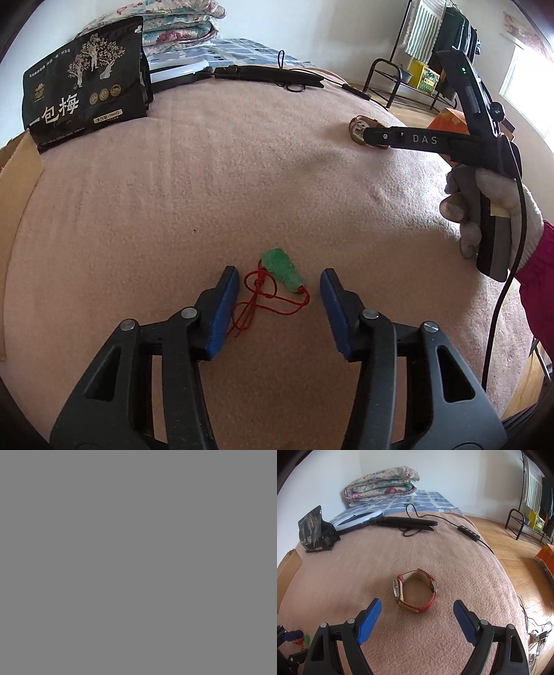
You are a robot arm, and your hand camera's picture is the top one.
The actual length of the green pendant at 282,270 is close to 3.0 centimetres.
From where the picture was taken, the pink blanket at 242,173 is about 17.4 centimetres away.
The z-distance from the camera to the green pendant at 282,270 is 12.6 centimetres.
